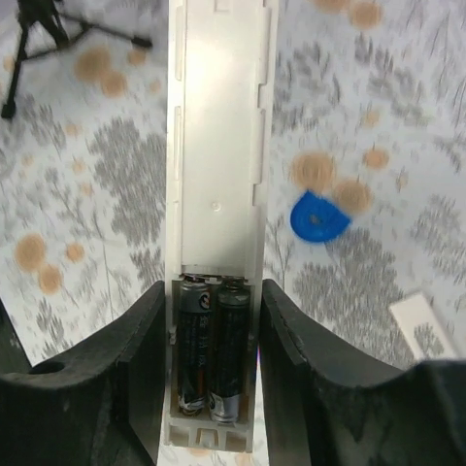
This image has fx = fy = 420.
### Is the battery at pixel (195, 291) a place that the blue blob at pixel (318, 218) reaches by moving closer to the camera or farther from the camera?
Closer.

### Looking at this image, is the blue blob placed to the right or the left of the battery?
Right.

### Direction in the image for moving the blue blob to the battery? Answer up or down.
Down.

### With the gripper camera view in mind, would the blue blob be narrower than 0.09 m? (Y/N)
Y.

